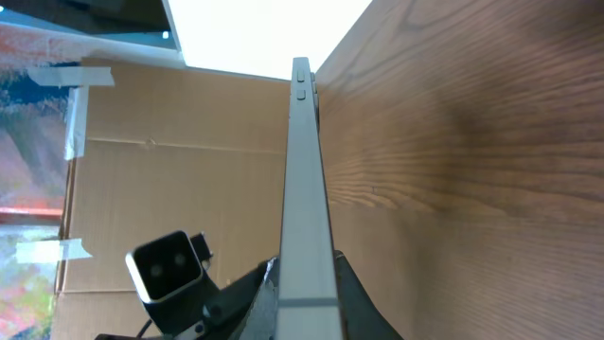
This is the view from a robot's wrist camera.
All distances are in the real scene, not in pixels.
**how far the point at column 361, row 309 from the point at column 96, row 28**
98.0 centimeters.

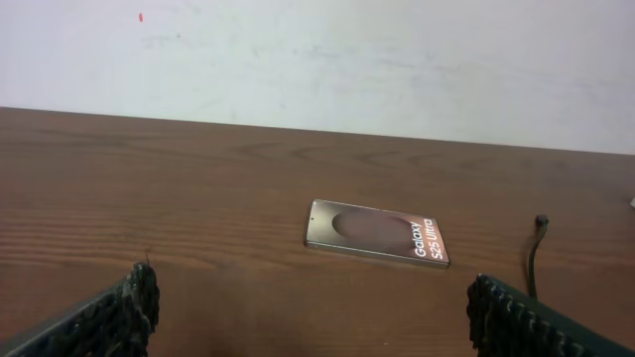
**how far the point at column 166, row 98 from the point at column 211, row 148**
14.1 centimeters.

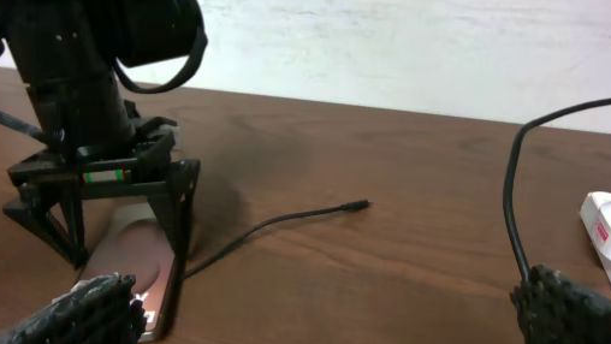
**how far the point at column 314, row 173 from the point at column 551, row 238**
24.5 centimeters.

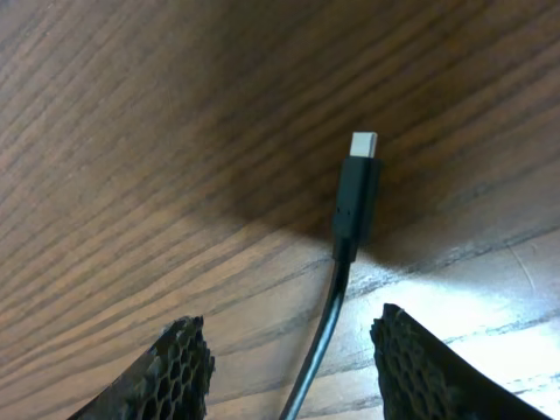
**how far the point at column 484, row 183 from the point at column 538, row 218**
1.7 centimeters.

